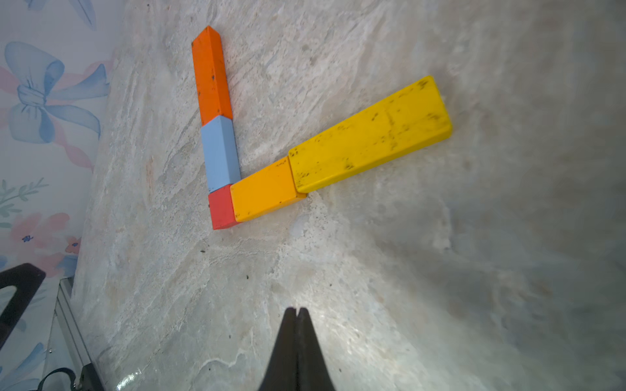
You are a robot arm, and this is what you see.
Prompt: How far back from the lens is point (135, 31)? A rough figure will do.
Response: Roughly 0.33 meters.

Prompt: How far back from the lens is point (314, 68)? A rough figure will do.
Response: Roughly 0.16 meters.

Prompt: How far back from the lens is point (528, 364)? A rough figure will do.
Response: Roughly 0.10 meters.

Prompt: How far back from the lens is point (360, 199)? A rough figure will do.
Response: Roughly 0.14 meters.

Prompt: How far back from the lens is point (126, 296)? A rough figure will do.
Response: Roughly 0.30 meters.

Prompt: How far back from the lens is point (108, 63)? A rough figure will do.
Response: Roughly 0.41 meters.

